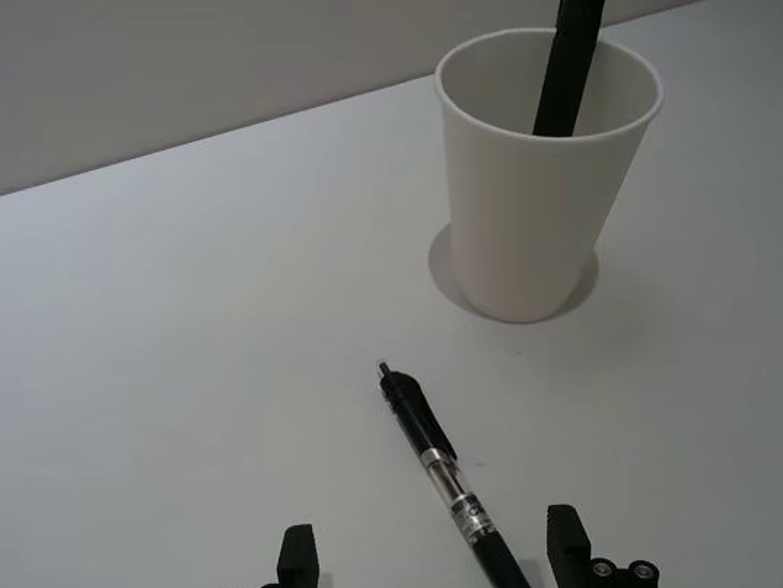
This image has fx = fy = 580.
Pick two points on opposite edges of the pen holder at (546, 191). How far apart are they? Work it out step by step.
Physical span ≈ 12.4 cm
Opposite edges: (546, 28), (559, 308)
Span in the image = √((559 - 546)² + (308 - 28)²) = 280 px
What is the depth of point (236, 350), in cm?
27.6
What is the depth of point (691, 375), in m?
0.269
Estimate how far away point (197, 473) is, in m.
0.238
